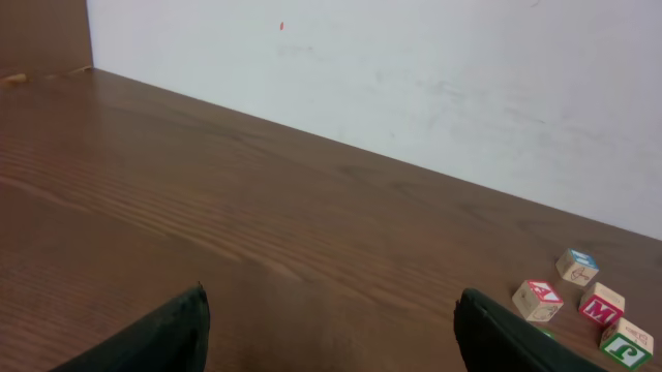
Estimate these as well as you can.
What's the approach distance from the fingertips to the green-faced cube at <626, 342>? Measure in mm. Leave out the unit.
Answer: 154
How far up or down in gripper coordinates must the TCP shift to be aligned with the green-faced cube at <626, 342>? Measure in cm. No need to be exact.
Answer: 21 down
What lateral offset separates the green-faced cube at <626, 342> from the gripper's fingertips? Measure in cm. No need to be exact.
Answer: 28 to the right
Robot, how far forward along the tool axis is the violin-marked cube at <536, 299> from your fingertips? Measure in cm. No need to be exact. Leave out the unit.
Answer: 19
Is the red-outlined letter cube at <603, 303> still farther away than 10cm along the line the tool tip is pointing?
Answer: Yep.
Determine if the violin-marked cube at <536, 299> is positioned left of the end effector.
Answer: Nope.
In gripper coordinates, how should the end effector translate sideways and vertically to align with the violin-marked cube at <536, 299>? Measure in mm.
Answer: 208 to the right and 181 down
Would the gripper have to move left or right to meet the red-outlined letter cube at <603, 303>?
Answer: right
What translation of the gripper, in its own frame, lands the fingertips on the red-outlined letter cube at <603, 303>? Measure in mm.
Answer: 294 to the right, 201 down and 199 forward
